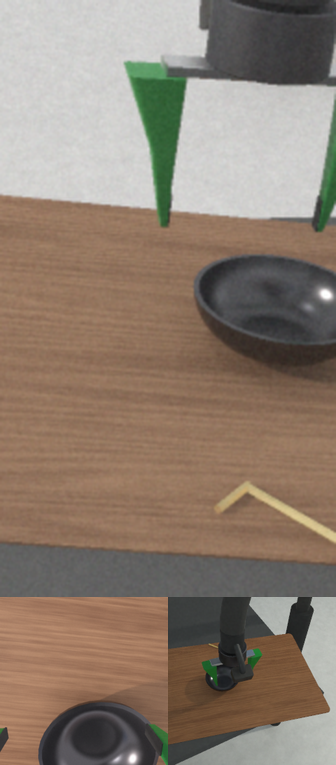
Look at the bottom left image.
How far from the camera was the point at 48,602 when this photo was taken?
130 millimetres

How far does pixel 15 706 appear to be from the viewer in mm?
155

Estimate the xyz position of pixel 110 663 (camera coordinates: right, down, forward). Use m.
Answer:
(0.022, -0.015, 0.147)

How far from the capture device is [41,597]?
0.129m

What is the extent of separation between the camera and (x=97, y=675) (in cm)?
15.0

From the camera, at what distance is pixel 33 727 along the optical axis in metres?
0.163

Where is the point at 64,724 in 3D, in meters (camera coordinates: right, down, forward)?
(-0.018, 0.040, 0.154)

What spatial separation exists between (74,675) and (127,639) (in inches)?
2.12

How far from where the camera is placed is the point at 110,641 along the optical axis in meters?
0.142

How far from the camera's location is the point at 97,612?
0.441 ft

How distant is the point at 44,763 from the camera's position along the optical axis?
0.469 feet

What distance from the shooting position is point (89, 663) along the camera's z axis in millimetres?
147

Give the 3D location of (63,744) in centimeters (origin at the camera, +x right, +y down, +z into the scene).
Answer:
(-2.0, 6.1, 16.3)
